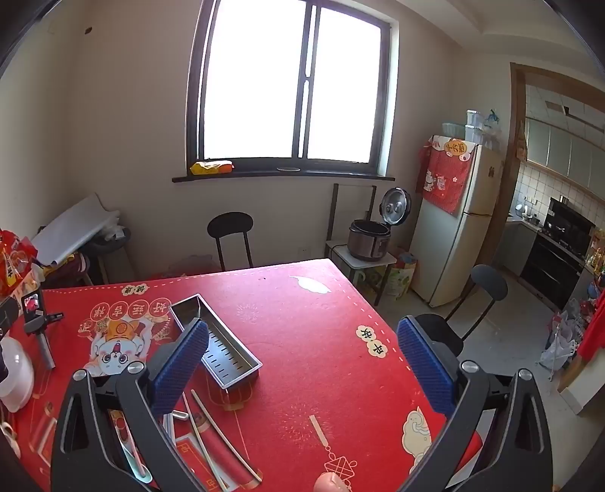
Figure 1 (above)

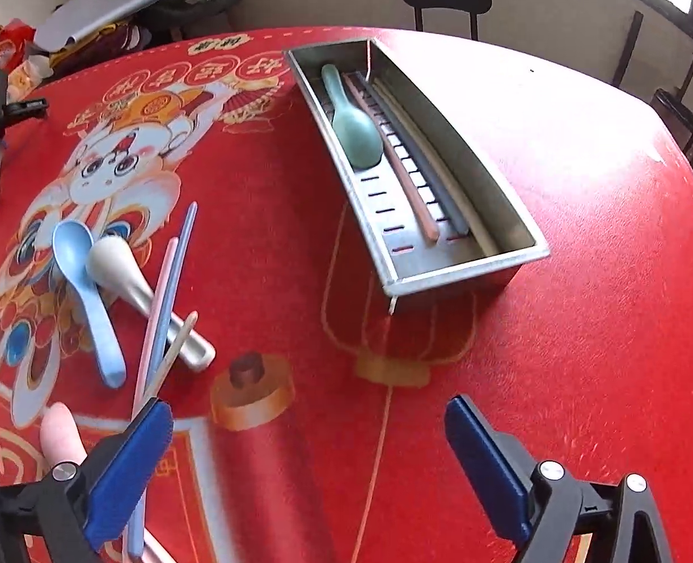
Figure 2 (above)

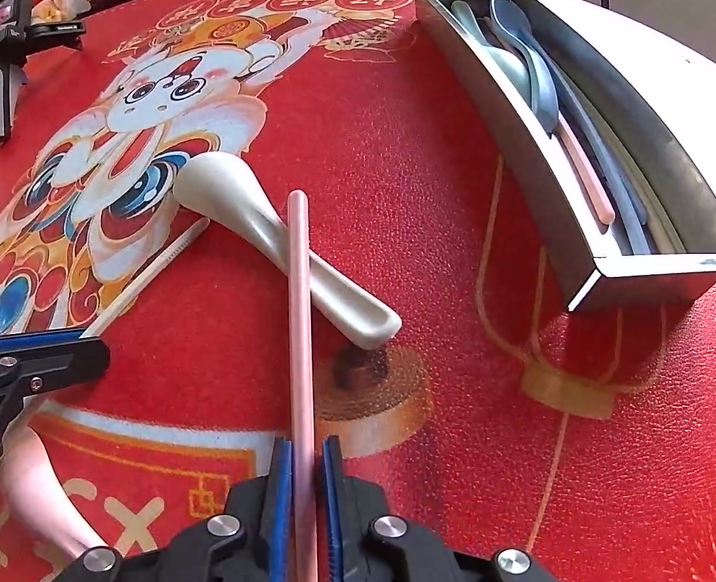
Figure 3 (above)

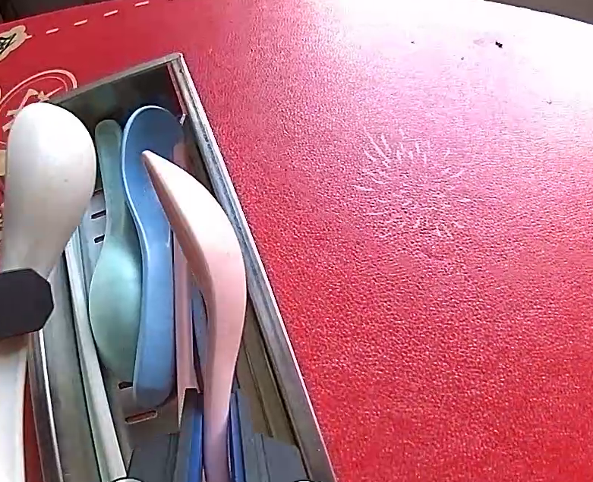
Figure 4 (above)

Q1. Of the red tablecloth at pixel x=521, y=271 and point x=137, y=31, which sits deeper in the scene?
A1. point x=137, y=31

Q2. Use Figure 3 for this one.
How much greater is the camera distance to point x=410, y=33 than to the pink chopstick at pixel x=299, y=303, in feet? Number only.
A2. 0.4

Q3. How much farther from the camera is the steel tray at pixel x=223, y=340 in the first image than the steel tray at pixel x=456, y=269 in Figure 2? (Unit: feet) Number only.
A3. 1.1

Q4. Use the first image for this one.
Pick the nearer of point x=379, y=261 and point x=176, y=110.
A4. point x=176, y=110

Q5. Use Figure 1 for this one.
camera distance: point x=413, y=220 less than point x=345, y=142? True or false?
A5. False

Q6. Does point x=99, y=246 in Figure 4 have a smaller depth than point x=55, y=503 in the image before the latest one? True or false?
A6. False

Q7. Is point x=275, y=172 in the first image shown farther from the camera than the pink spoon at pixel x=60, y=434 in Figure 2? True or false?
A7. True

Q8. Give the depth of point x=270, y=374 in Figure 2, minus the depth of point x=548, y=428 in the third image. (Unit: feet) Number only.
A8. 0.2

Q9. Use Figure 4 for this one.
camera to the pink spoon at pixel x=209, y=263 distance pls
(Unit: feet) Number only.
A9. 0.4

